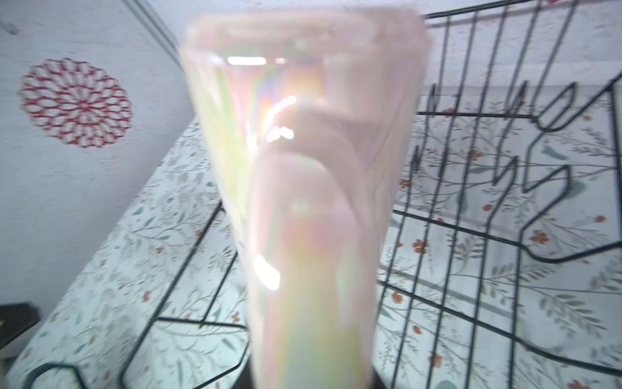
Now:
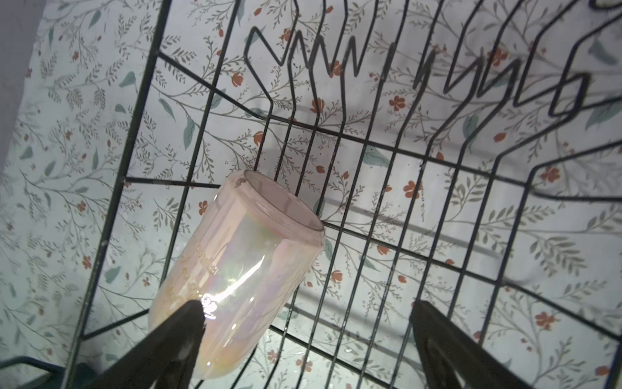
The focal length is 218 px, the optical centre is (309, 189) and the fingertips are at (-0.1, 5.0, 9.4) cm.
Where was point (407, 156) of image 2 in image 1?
[414, 219]
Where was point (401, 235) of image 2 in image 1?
[413, 285]
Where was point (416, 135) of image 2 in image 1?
[420, 205]
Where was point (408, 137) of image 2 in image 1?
[413, 206]
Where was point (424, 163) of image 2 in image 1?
[428, 225]
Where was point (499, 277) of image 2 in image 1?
[513, 332]
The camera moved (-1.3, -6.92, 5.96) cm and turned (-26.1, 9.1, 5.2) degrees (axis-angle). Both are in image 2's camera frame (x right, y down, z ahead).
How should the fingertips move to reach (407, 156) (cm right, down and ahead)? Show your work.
In image 1: (414, 219)
Lens distortion: small, but non-square pixels can throw off triangulation
Depth ≈ 20.9 cm
Right of the camera ≈ 9.4 cm
Down from the camera ≈ -2.9 cm
From the fingertips = (right, down, depth) - fingertips = (9.4, -2.9, 20.9) - (-0.1, 5.0, 9.4) = (9.5, -7.9, 11.5) cm
Between the fingers? no
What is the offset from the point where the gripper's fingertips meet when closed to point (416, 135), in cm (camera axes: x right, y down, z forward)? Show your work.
In image 1: (420, 205)
Lens distortion: small, but non-square pixels can throw off triangulation
Depth ≈ 20.9 cm
Right of the camera ≈ 10.4 cm
Down from the camera ≈ -4.8 cm
From the fingertips = (right, down, depth) - fingertips = (10.4, -4.8, 20.9) - (-0.1, 5.0, 9.4) = (10.5, -9.8, 11.5) cm
Between the fingers? no
